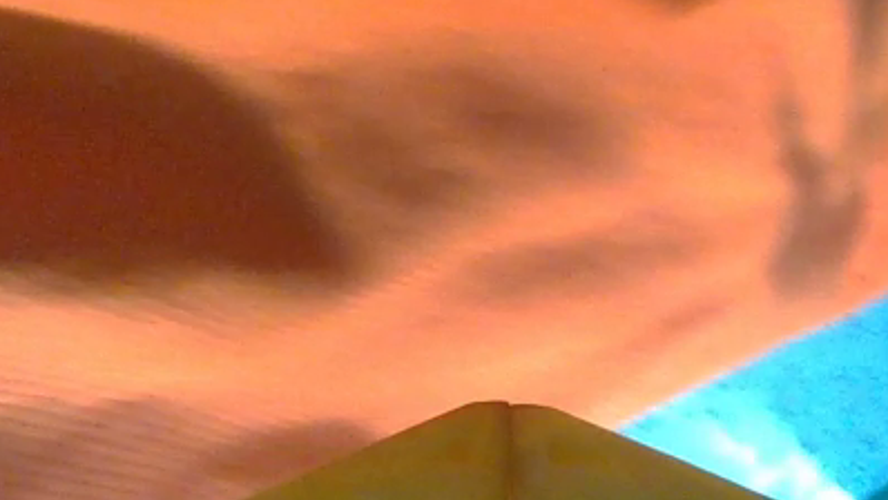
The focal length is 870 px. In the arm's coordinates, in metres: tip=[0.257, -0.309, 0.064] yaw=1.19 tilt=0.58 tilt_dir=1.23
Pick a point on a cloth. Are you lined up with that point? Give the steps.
Cloth: pixel (333, 32)
Where the gripper would land: (374, 296)
Error right in the image ≈ 0.001 m
Error up in the image ≈ 0.035 m
Image right, in the arm's axes = (cos(yaw), sin(yaw)) = (cos(1.19), sin(1.19)) = (0.372, 0.928)
Image up, in the arm's axes = (-sin(yaw), cos(yaw)) = (-0.928, 0.372)
Move = error right × image right + error up × image up = 0.001 × (0.372, 0.928) + 0.035 × (-0.928, 0.372) = (-0.032, 0.014) m
Target = tip + move = (0.257, -0.309) + (-0.032, 0.014) = (0.225, -0.295) m
Distance to move = √((-0.032)² + 0.014²) = 0.035 m
Lined up (within 0.02 m)? 0.035 ≥ 0.02, so no
